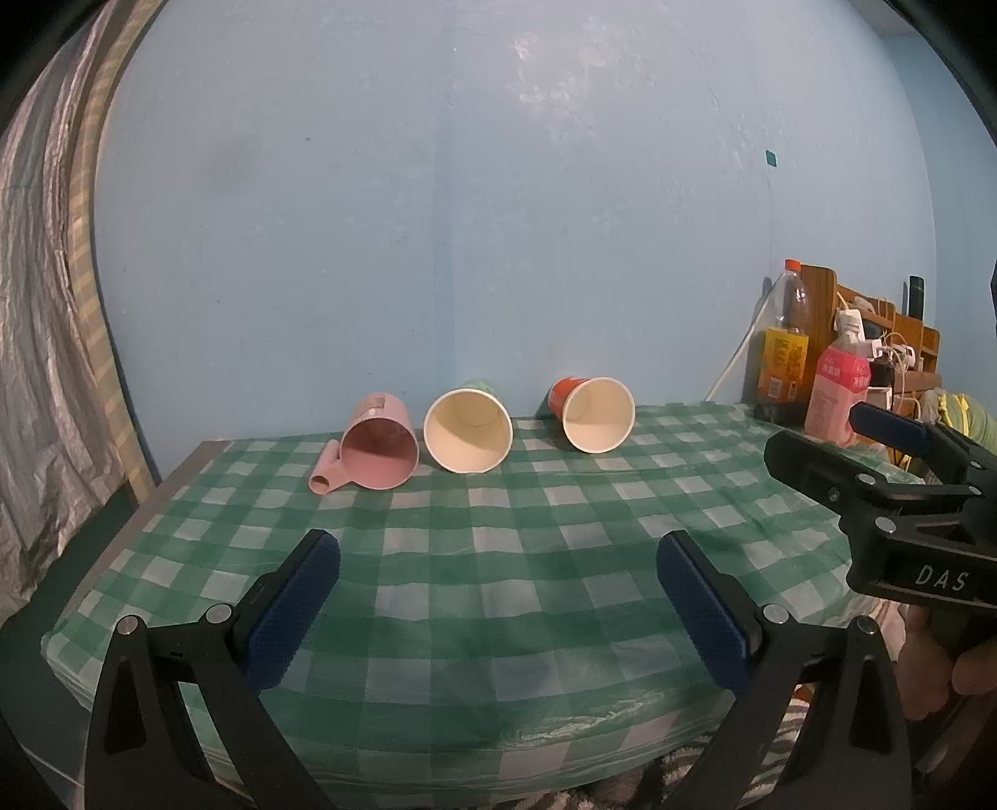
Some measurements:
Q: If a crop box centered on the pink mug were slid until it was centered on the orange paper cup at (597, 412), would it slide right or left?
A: right
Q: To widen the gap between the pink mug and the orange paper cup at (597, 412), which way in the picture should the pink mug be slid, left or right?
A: left
